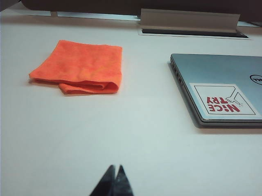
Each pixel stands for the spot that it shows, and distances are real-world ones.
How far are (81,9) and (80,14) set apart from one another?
44mm

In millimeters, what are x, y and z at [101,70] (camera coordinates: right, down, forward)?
(-68, -57, 377)

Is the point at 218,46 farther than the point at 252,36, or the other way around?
the point at 252,36

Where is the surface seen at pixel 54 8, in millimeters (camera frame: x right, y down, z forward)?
(-293, -329, 682)

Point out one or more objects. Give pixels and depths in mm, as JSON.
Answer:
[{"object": "rag", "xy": [82, 71], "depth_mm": 368}, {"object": "laptop", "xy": [221, 90], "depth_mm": 338}]

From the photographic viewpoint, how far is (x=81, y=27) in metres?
0.621

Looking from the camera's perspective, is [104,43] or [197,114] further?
[104,43]

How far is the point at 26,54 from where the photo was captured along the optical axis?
441mm

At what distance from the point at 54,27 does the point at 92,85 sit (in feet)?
1.228

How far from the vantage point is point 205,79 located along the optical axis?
0.364 m

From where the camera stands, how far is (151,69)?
0.427 meters

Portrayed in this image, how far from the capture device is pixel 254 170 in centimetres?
23.5

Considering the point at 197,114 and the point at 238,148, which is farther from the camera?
the point at 197,114

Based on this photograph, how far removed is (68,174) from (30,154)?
58mm

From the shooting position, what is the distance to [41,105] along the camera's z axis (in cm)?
30.5

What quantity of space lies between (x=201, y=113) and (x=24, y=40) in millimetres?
488

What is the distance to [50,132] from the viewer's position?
262 mm

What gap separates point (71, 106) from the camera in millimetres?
307
